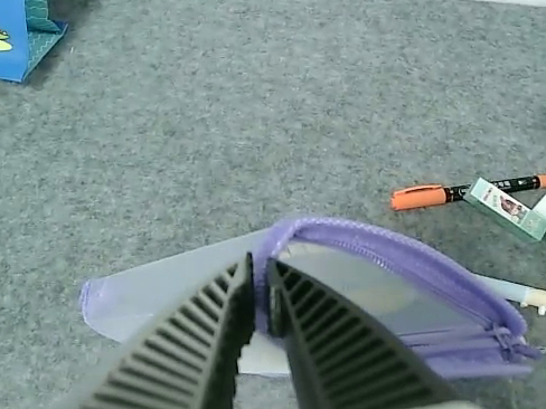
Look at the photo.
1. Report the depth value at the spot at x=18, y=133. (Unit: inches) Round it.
13 in or so.
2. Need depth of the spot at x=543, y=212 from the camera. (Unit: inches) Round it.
Roughly 12 in from the viewpoint.
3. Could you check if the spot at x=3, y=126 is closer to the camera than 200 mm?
no
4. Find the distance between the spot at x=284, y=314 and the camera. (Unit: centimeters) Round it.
About 12 cm from the camera.
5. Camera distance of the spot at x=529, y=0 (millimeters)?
Somewhere near 363 mm.
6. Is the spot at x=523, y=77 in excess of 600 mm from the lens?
no
